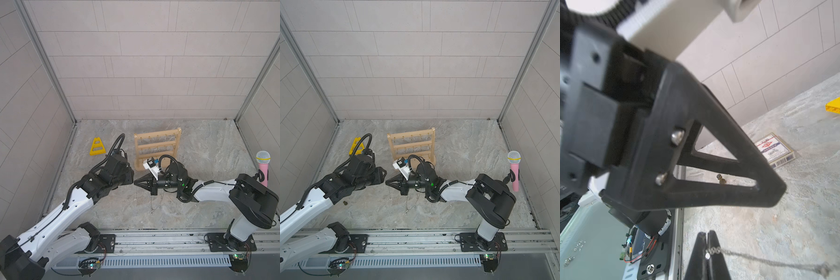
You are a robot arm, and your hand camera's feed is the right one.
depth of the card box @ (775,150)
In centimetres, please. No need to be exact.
34cm.

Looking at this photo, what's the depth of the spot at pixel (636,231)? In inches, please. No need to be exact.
15in.

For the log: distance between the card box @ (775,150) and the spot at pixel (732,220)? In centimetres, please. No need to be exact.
17cm.

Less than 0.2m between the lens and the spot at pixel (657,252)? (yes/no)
No.

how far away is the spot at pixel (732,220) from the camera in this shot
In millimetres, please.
292mm.

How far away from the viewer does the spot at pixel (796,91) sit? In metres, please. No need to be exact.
0.56m.

